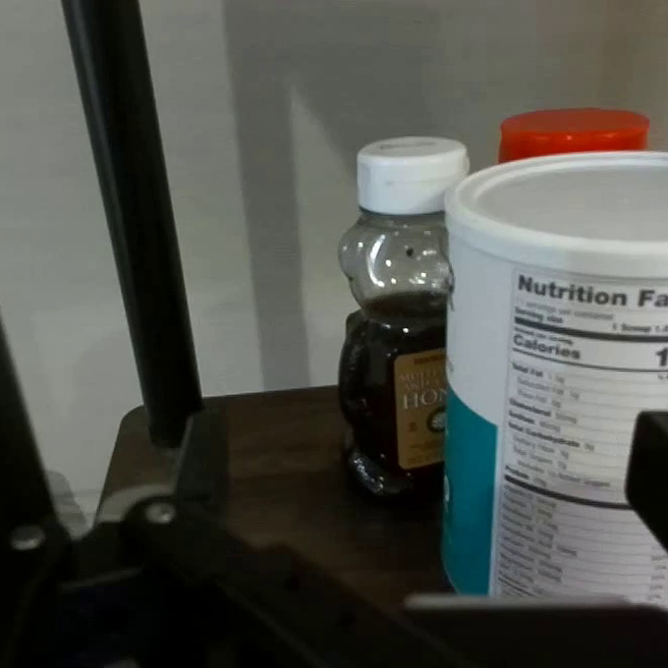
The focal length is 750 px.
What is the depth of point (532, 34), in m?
0.45
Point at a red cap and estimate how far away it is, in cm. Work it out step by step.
Pixel: (588, 128)
Endpoints: (501, 138), (649, 124)
Apparent span = √((649 - 501)² + (138 - 124)²) = 149 px
Actual span ≈ 5.3 cm
Distance = focal length × actual span / apparent span = 750 × 5.3 / 149 = 26.7 cm
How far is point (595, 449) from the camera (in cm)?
20.3
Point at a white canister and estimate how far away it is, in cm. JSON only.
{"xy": [637, 256], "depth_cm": 17.6}
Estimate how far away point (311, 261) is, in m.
0.50
